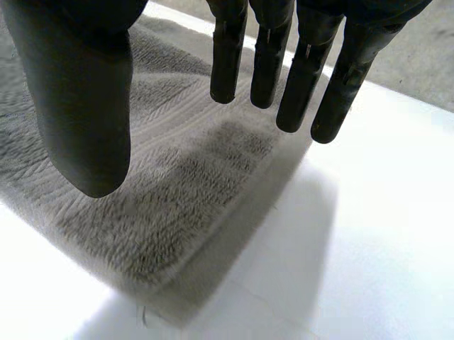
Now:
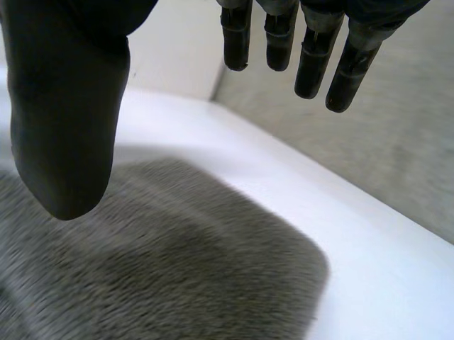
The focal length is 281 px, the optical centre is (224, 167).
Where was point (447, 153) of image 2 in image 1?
out of view
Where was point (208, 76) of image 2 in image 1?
out of view
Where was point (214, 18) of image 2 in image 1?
out of view
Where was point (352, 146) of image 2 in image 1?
out of view
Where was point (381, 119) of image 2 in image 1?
out of view
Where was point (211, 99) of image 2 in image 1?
out of view
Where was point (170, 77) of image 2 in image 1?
out of view
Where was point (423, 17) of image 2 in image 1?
out of view
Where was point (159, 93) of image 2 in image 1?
out of view
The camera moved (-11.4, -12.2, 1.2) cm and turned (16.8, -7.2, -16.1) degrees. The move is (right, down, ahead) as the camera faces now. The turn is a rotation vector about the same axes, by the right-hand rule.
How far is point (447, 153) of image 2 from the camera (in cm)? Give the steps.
Match in image 1: out of view, so can't triangulate
Depth by eye ≈ 53.0 cm
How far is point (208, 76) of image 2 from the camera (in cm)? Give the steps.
Match in image 1: out of view, so can't triangulate
Depth by eye ≈ 91.2 cm
